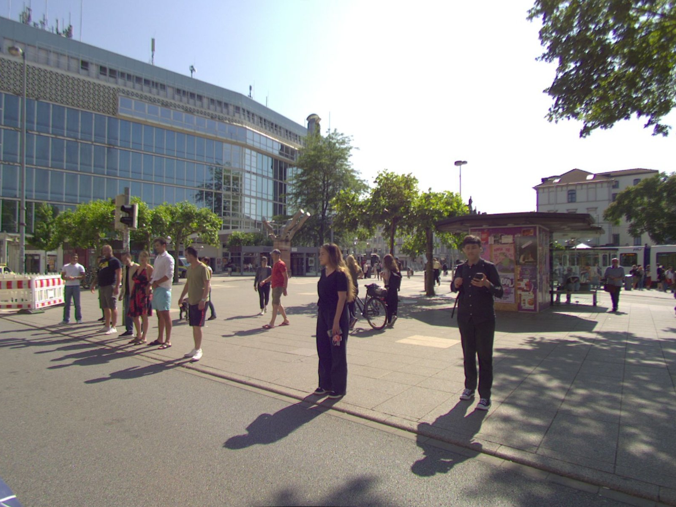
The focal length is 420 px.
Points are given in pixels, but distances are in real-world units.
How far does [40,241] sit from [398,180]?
3733cm

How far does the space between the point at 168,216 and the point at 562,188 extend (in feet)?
246

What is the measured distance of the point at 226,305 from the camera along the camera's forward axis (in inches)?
604

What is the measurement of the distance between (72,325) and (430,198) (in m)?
11.9

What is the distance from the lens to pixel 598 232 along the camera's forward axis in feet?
51.6

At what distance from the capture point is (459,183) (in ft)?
149

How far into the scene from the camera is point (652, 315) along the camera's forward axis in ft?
41.4

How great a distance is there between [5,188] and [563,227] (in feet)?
193

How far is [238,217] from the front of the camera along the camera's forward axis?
70.8 m

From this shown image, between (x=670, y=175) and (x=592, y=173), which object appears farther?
(x=592, y=173)

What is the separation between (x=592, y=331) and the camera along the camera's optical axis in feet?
30.9

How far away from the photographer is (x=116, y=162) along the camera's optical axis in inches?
2240

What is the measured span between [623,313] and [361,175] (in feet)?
166

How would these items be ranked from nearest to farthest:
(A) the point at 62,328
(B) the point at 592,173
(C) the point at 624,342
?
(C) the point at 624,342 → (A) the point at 62,328 → (B) the point at 592,173

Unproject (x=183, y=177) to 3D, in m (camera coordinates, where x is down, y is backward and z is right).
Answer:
(-11.53, -63.97, -23.99)

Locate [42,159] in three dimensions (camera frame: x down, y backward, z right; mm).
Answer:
(-11714, -51012, -37708)

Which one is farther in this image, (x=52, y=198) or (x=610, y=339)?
(x=52, y=198)

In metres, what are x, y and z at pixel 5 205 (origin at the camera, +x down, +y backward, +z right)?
(-5.60, -48.05, -40.14)

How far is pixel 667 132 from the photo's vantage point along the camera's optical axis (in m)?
13.0

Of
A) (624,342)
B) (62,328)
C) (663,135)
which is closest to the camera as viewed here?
(624,342)

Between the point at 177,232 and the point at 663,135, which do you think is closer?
the point at 663,135

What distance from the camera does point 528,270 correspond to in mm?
12720

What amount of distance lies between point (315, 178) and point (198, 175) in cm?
1908
